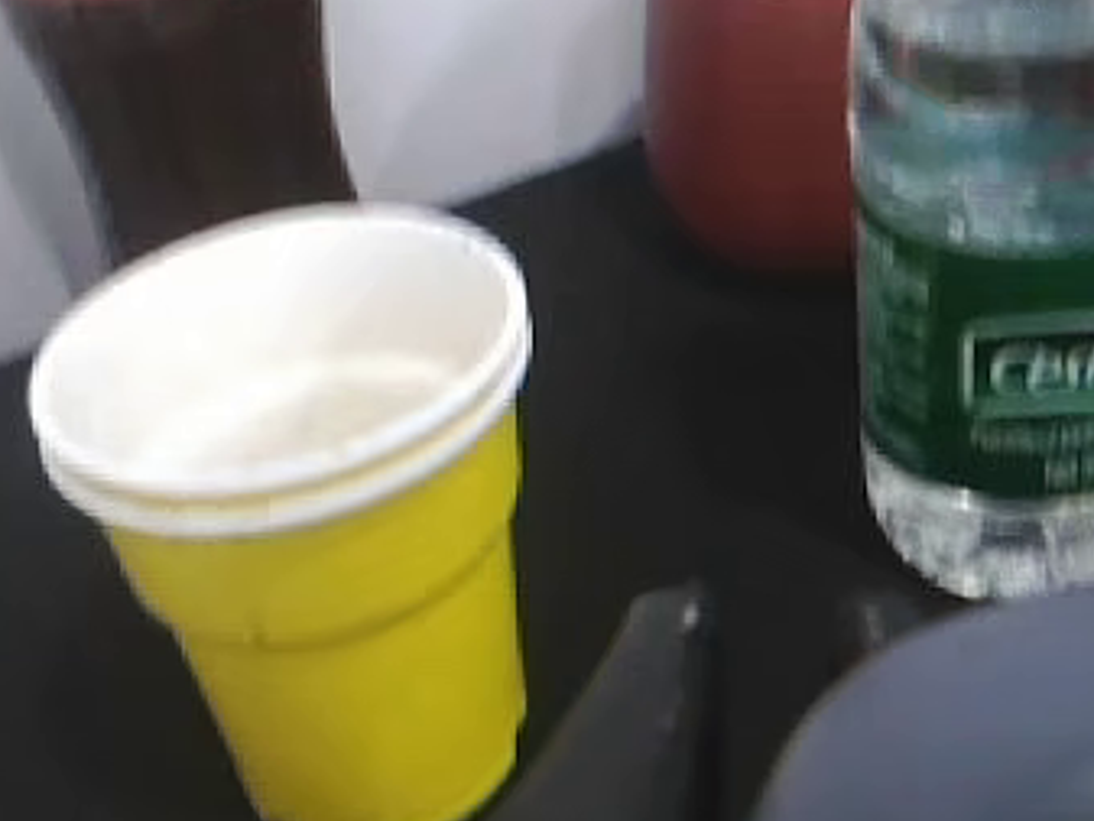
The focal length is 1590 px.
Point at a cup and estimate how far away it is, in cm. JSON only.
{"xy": [277, 410], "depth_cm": 26.4}
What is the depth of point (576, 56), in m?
0.446
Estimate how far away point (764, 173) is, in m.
0.367
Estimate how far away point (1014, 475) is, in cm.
27.3
